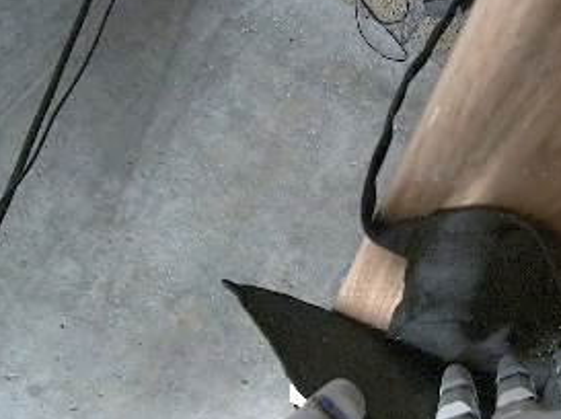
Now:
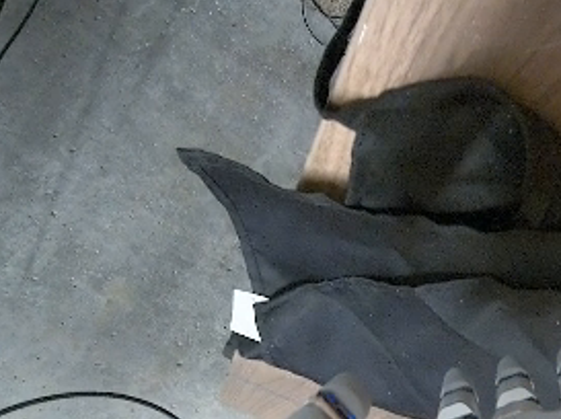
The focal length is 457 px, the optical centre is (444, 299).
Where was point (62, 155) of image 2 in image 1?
[137, 180]
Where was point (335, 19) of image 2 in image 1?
[389, 28]
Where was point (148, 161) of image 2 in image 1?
[214, 181]
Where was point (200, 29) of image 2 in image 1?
[259, 47]
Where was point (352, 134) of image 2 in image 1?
moved
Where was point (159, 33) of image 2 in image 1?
[221, 55]
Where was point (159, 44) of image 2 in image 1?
[222, 65]
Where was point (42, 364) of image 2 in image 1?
[123, 382]
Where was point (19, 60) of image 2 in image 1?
[98, 92]
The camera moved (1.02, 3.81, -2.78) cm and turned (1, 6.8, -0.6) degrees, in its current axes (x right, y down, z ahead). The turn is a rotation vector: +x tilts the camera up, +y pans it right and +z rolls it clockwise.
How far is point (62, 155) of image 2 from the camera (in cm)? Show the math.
In image 1: (137, 180)
Lens distortion: small, but non-square pixels can throw off triangulation
Depth ≈ 77.4 cm
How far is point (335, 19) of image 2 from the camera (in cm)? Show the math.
In image 1: (389, 28)
Lens distortion: small, but non-square pixels can throw off triangulation
Depth ≈ 110.8 cm
